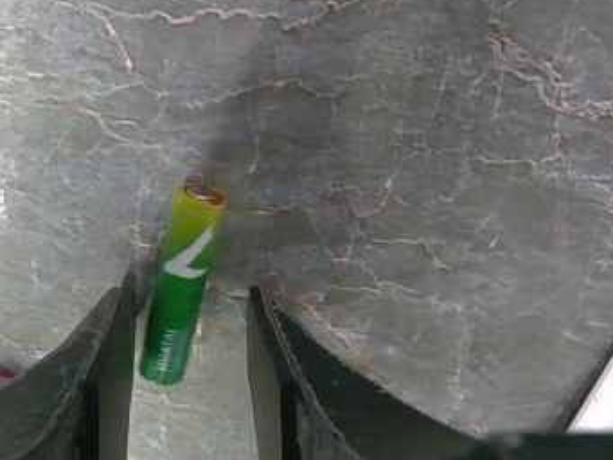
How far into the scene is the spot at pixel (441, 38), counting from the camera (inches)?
5.3 inches.
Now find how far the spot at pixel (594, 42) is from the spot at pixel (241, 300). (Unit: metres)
0.085 metres.
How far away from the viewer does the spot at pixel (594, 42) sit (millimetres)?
140 millimetres.
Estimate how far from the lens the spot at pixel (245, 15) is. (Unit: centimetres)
13.0 centimetres.
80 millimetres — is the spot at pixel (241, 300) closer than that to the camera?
Nope.
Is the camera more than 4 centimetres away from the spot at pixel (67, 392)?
Yep.
